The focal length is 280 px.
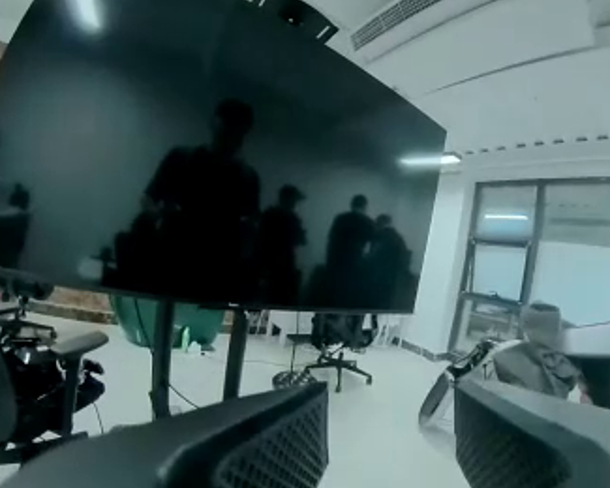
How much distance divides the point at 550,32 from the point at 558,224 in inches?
100.07

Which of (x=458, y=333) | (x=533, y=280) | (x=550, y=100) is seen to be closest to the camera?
(x=550, y=100)

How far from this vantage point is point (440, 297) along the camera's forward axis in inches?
139.55

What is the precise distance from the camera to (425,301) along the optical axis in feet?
12.202

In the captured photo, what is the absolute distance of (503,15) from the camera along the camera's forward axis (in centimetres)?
104.7

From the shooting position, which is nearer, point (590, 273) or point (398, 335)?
point (590, 273)

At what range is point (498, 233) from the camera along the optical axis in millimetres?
3185

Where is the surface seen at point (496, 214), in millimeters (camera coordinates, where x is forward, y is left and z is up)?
(3248, -2558, 418)

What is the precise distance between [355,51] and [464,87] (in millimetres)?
1093

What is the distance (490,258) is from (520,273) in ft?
1.567

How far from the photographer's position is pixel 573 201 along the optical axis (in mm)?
2404

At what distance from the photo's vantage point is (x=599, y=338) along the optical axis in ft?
0.453

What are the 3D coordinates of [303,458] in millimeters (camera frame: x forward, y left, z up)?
(82, 4, -70)

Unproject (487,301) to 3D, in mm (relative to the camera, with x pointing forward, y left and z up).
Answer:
(3144, -2334, -772)

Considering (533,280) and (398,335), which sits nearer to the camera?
(533,280)

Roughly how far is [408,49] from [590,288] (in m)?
3.121

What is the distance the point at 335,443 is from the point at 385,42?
2697 millimetres

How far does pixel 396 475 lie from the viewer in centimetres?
129.2

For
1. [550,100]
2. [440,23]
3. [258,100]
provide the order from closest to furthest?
[258,100] < [440,23] < [550,100]

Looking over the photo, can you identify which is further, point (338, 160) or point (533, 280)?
point (533, 280)

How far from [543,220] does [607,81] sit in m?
1.932

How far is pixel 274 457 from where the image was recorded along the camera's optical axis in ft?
0.231

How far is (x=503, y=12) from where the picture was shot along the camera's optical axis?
3.367 feet
